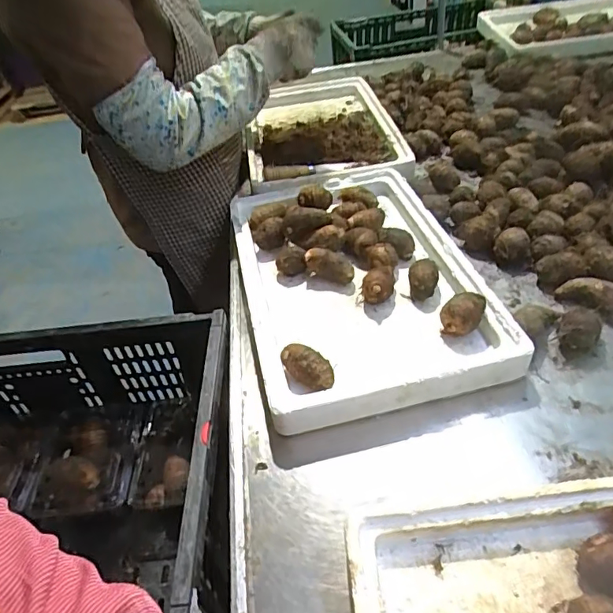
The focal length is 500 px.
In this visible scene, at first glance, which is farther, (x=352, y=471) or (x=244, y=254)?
(x=244, y=254)

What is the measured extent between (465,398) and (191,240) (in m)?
0.64

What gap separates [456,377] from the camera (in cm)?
53.9

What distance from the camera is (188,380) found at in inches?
30.30

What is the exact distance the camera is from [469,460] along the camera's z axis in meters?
0.50

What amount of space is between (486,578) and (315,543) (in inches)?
5.90

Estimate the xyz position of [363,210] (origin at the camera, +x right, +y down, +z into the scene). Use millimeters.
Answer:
(91, -152, 791)

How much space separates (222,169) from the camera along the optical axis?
0.95 metres

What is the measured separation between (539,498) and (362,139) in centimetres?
78.2

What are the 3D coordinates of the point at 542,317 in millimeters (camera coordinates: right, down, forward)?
(293, 13, 619)

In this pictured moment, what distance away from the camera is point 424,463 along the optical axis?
49.4cm

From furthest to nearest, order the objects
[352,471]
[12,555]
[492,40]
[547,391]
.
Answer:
[492,40] > [547,391] > [352,471] > [12,555]

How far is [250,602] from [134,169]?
2.534 ft

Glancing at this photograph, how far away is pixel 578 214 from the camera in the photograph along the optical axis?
78.0cm

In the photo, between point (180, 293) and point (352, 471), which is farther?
point (180, 293)

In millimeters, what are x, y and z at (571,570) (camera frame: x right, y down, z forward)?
(220, 219, 413)

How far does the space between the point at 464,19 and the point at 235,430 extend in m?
2.10

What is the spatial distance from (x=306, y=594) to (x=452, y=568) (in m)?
0.13

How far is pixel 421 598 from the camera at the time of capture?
411 mm

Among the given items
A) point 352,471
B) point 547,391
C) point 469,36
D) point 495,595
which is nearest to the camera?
point 495,595

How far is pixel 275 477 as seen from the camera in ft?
1.71

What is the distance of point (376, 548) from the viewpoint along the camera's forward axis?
0.43 m

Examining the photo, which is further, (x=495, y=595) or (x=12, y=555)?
(x=495, y=595)
